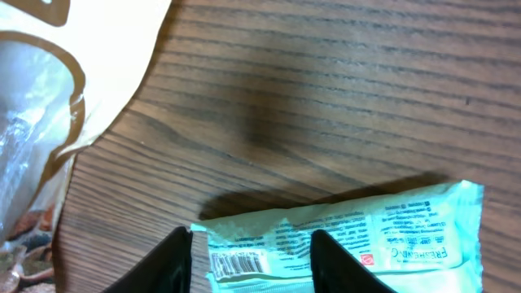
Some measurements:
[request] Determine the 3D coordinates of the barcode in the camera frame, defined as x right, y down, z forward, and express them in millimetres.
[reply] -12, 54, 120
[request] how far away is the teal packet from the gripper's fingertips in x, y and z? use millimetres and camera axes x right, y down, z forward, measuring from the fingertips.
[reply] 62, 0, 12
